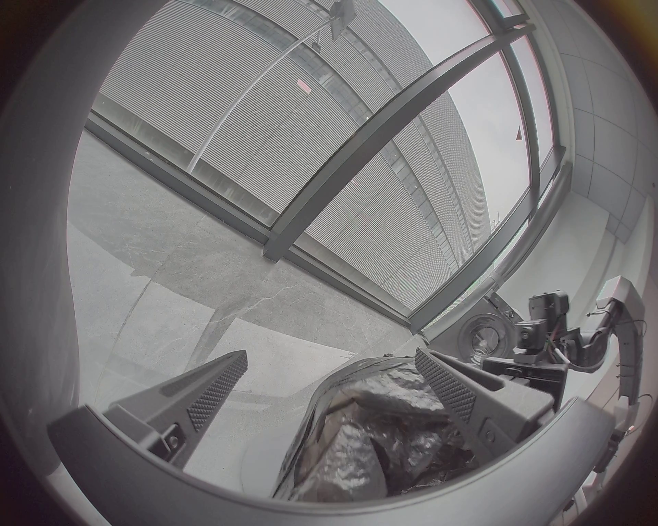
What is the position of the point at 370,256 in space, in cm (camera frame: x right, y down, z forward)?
(24.3, -4.2, 100.6)

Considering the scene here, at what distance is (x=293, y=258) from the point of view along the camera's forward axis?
81.0cm

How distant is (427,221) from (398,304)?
0.729 metres

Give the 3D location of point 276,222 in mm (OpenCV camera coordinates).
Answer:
(-229, -181, 744)

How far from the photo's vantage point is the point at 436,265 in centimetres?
120.9

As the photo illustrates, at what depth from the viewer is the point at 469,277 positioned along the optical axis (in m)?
1.220

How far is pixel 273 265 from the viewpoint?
680 millimetres

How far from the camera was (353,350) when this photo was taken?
0.629 m

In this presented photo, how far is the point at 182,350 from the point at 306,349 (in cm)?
32.0

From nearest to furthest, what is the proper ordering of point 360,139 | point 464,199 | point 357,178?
point 360,139 → point 357,178 → point 464,199

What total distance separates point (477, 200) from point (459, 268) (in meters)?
0.619

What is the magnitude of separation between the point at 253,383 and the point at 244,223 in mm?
577

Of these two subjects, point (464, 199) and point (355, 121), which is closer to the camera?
point (355, 121)

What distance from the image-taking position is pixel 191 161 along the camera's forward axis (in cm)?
51.3

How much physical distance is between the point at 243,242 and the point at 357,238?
0.553m

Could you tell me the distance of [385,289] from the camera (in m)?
1.212

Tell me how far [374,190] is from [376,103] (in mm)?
382

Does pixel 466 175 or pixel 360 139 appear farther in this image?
pixel 466 175

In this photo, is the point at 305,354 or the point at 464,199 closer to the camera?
the point at 305,354

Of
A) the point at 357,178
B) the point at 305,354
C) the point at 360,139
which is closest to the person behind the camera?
the point at 305,354

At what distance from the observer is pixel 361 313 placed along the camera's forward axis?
0.980 metres

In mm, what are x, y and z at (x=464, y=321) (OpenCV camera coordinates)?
(1185, 496, 1253)

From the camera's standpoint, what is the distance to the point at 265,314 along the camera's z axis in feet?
1.501
